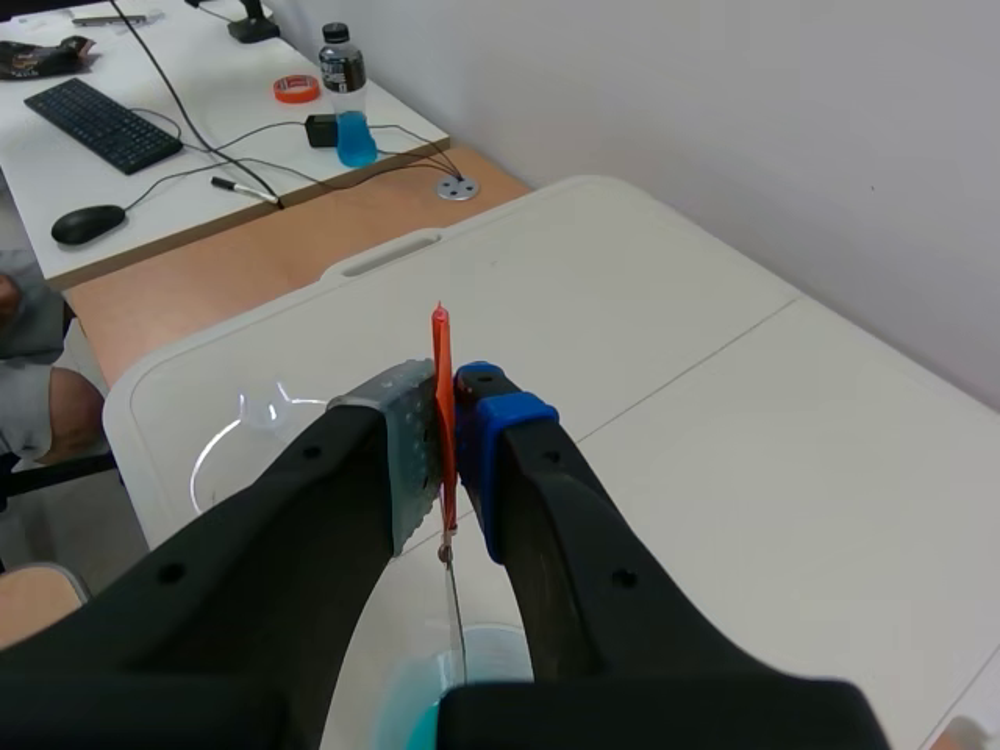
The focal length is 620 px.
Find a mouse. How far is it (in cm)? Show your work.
Position in the image: (86, 225)
Endpoints: (55, 239), (119, 207)
Apparent size = √((119 - 55)² + (239 - 207)²) = 72 px
True size ≈ 10.1 cm
Depth = focal length × true size / apparent size = 620 × 10.1 / 72 = 87.0 cm
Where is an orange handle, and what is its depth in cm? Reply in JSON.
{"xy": [446, 410], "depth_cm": 12.1}
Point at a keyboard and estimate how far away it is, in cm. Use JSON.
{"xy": [103, 127], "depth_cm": 111.7}
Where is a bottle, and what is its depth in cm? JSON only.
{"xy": [347, 103], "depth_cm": 100.4}
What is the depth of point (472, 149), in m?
1.117
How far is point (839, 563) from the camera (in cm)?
38.9
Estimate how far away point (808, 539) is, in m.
0.400
